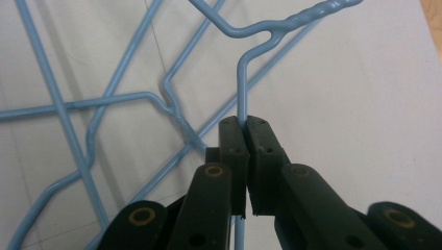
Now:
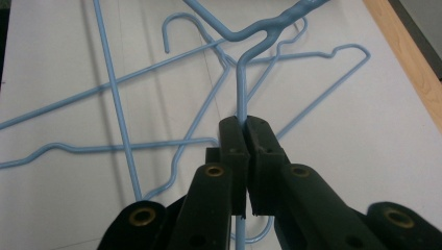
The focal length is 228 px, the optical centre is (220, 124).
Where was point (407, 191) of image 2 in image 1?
[397, 143]
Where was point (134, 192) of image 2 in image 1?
[25, 186]
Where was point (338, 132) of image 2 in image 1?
[326, 75]
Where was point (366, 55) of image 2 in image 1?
out of view
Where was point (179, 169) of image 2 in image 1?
[99, 143]
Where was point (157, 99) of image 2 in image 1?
[50, 30]
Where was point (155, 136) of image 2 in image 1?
[53, 95]
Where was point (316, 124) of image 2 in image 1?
[299, 64]
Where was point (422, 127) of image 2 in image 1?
[423, 64]
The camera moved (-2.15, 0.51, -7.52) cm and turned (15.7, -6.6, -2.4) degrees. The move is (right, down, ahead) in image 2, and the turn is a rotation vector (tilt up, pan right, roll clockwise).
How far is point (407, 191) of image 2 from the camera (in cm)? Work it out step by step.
Match in image 1: (397, 143)
Lens distortion: small
Without the rotation = (397, 143) rotated by (-15.7, 6.6, 2.4) degrees = (457, 225)
Shift in x = 457 - 407 = 50 px
Pixels from centre = 457 - 220 = 237 px
Depth = (focal length * move right - pixels from centre * move ahead) / shift = (228 * (-2.15) - 237 * (-7.52)) / 50 = (-490.2 - (-1782.24)) / 50 = 1292.04 / 50 = 25.8 cm
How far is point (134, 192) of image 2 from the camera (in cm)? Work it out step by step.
Match in image 1: (25, 186)
Lens distortion: small
Without the rotation = (25, 186) rotated by (-15.7, 6.6, 2.4) degrees = (45, 242)
Shift in x = 45 - 134 = -89 px
Pixels from centre = 45 - 220 = -175 px
Depth = (focal length * move right - pixels from centre * move ahead) / shift = (228 * (-2.15) - (-175) * (-7.52)) / (-89) = (-490.2 - 1316) / (-89) = -1806.2 / (-89) = 20.3 cm
